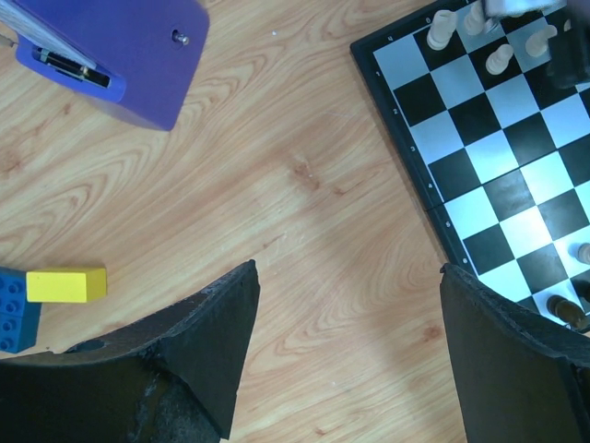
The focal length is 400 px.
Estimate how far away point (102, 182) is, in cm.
33.8
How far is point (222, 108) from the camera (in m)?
0.330
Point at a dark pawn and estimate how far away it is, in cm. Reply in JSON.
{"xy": [564, 309], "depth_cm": 29.5}
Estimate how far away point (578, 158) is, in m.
0.305
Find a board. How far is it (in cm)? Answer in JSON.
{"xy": [520, 149], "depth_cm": 30.6}
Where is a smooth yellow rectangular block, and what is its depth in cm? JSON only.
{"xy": [59, 285], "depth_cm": 31.9}
